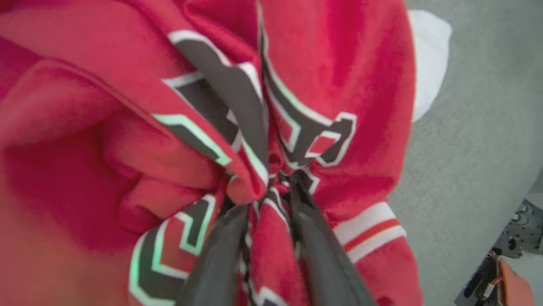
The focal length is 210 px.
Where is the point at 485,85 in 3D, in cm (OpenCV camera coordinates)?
(15.2, -4.4, 13.9)

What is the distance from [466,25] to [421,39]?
45 millimetres

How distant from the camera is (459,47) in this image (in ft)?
0.442

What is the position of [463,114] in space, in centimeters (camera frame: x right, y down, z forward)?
(13.2, -2.2, 13.7)

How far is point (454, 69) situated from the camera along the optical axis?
0.440 feet

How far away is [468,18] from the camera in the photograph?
0.448 ft

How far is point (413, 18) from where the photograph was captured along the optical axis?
5.01 inches

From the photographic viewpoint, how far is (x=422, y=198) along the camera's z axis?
0.134 m

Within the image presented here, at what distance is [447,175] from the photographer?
136mm

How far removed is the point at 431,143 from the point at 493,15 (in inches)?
4.43

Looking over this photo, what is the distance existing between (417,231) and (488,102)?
10.6cm

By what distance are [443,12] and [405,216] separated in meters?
0.140

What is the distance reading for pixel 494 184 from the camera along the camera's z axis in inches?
5.71

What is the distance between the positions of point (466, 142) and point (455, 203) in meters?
0.043

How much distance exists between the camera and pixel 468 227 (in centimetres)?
14.4

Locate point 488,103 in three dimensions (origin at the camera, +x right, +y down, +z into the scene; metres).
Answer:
(0.156, -0.032, 0.141)

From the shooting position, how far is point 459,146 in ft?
0.450

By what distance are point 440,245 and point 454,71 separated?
119 millimetres
